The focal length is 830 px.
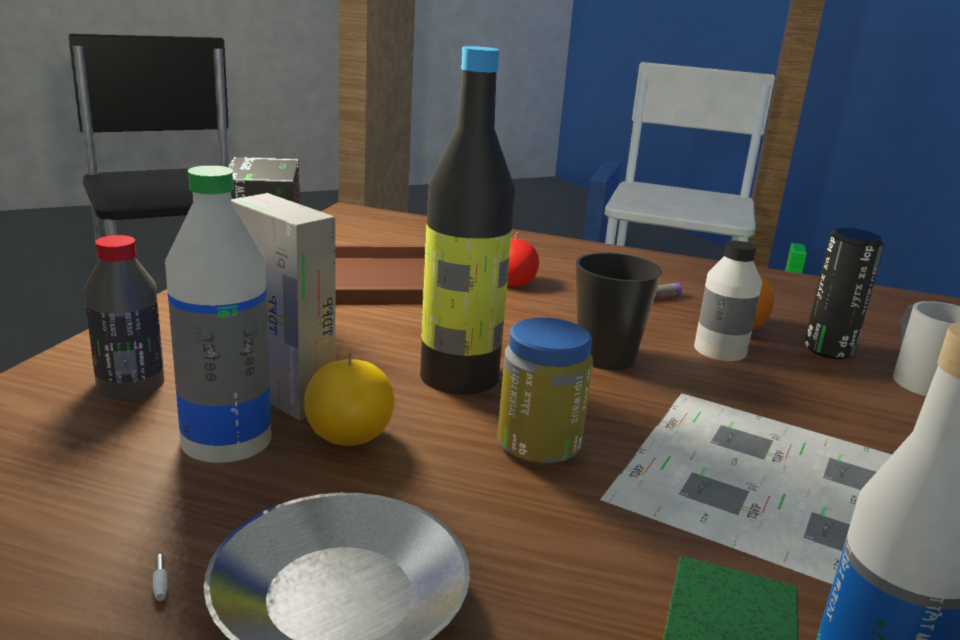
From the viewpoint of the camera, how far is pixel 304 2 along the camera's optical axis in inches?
150.92

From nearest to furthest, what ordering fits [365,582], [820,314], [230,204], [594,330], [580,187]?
[365,582] → [230,204] → [594,330] → [820,314] → [580,187]

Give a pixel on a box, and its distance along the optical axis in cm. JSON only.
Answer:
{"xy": [295, 292], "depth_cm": 65.3}

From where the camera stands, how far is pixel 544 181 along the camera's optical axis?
4743 millimetres

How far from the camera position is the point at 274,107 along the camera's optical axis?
3946 millimetres

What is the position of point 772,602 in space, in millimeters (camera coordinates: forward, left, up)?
(475, -168, -162)

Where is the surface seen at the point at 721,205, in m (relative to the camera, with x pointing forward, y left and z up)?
(2.598, -0.759, 0.360)

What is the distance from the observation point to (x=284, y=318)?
26.45 inches

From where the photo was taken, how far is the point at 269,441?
0.663m

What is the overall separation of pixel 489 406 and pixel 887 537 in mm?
409

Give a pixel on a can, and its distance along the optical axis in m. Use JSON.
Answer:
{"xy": [843, 292], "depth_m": 0.861}

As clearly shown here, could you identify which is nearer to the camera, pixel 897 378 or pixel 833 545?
pixel 833 545

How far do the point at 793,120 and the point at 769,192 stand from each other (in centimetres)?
24.8

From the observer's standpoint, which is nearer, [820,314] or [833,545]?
[833,545]

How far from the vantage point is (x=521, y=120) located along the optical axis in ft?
15.201

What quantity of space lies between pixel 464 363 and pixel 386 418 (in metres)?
0.119

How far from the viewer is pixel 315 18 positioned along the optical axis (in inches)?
152.93

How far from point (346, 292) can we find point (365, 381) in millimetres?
309

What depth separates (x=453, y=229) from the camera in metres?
0.701
